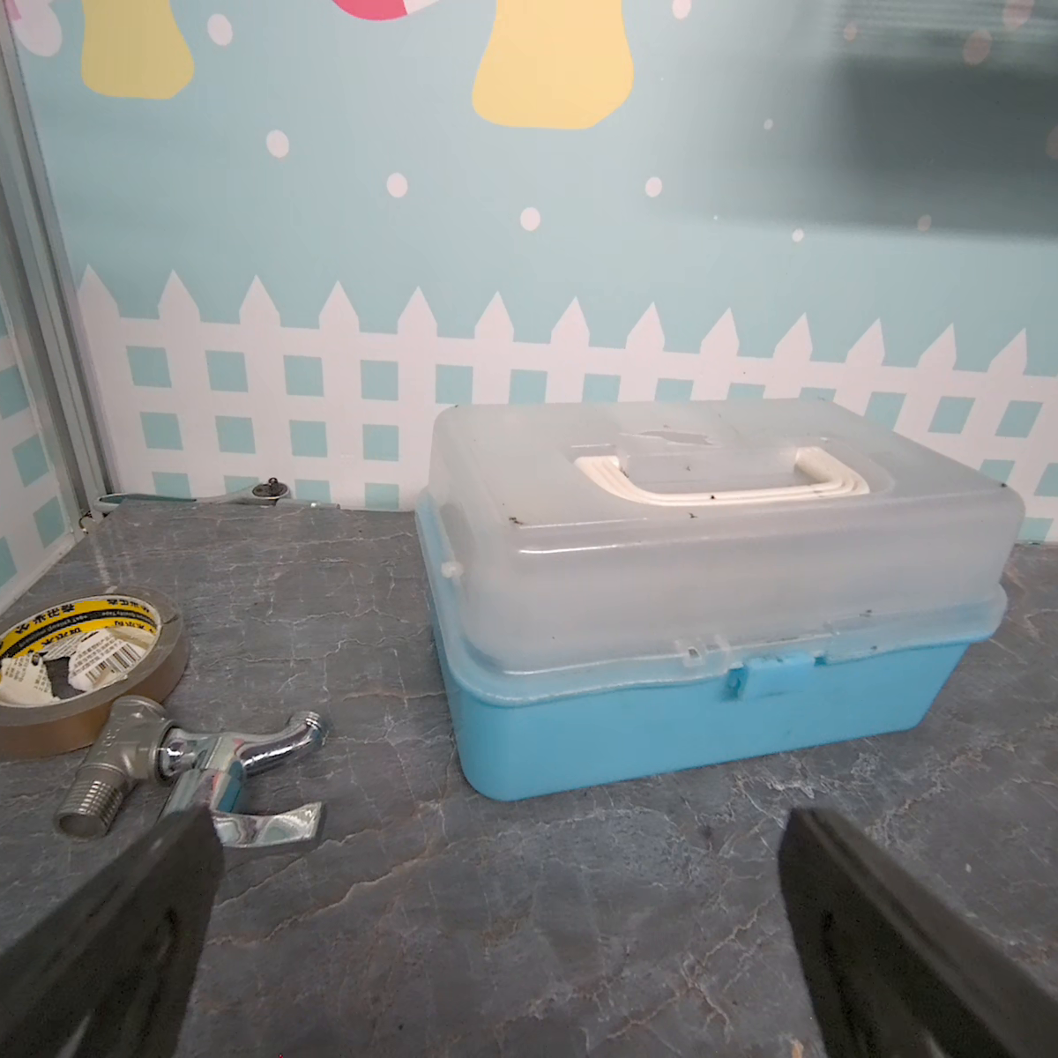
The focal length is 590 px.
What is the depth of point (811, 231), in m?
0.434
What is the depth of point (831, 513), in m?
0.239
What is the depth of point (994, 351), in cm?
47.7
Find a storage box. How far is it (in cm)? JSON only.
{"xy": [712, 578], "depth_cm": 23.0}
